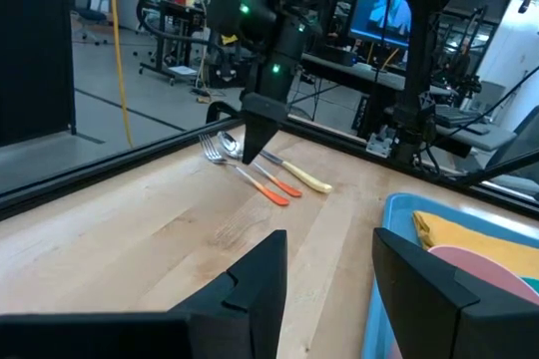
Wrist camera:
The forward distance from the fingertips along the gripper's pointing direction to the knife seen at (321, 187) is 401 millimetres.
